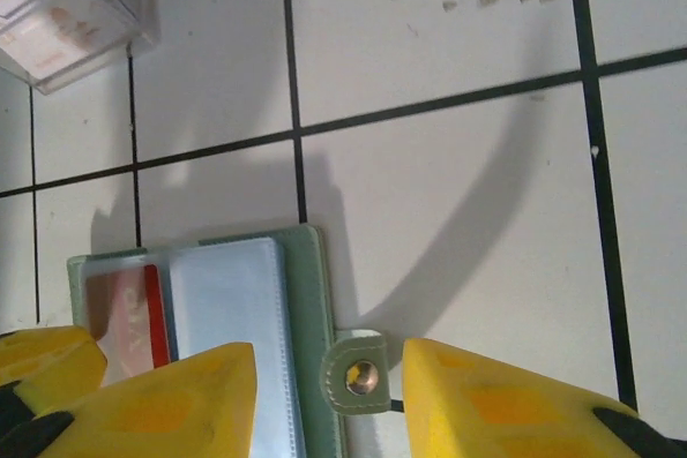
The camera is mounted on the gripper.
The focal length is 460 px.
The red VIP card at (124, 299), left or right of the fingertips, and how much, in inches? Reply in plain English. The lateral move that lines the hand up with the red VIP card at (124, 299) is 3.7 inches to the left.
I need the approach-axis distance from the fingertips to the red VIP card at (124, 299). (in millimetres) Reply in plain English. Only counting the approach direction, the red VIP card at (124, 299) is forward of the fingertip plane by 102 millimetres.
